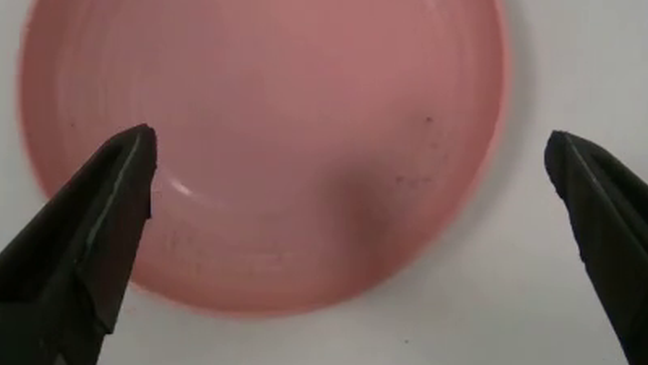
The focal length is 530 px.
The distance from the camera to the surface at 645,231 is 9 centimetres.
The real-world distance between the plate at 269,78 and the surface at 373,336 is approximately 12 centimetres.
The distance between the lens and the surface at 81,325 is 9 centimetres.
